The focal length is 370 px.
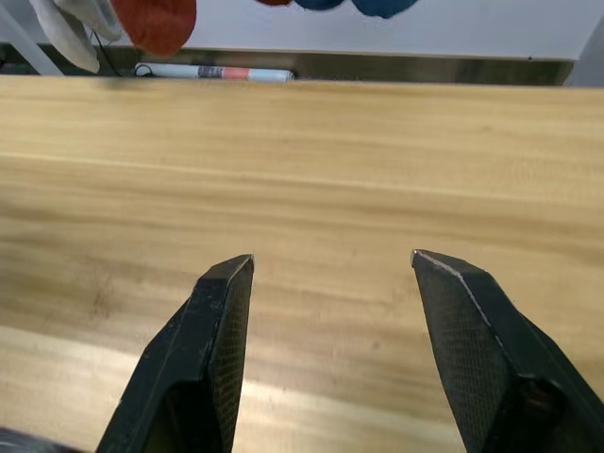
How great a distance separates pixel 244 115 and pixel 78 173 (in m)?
0.161

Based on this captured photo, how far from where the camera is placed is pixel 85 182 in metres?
0.326

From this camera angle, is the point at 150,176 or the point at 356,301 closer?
the point at 356,301

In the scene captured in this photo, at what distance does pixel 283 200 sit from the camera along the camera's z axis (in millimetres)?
294

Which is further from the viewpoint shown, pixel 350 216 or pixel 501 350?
pixel 350 216

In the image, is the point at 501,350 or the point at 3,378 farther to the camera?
the point at 3,378

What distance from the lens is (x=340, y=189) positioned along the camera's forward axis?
293 millimetres

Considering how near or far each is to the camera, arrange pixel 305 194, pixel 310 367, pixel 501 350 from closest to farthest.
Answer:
pixel 501 350
pixel 310 367
pixel 305 194

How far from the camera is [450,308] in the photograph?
7.9 cm

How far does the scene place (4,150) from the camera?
1.162 ft

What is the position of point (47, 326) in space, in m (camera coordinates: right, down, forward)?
(-0.180, 0.070, 0.256)

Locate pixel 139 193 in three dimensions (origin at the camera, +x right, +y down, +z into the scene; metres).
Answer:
(-0.140, -0.027, 0.313)

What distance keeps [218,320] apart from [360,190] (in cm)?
23.6

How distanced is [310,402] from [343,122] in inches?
9.04

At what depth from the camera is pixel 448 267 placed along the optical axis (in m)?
0.082

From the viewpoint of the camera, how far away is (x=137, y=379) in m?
0.060

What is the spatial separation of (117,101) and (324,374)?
1.093ft

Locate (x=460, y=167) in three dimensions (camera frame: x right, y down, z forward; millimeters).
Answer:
(126, -47, 292)

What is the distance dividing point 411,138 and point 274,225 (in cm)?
13.9

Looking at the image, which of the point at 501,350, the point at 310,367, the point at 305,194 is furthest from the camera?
the point at 305,194

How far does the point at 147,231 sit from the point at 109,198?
0.182ft

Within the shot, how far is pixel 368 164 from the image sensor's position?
0.302 m

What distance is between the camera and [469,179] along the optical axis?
0.285m
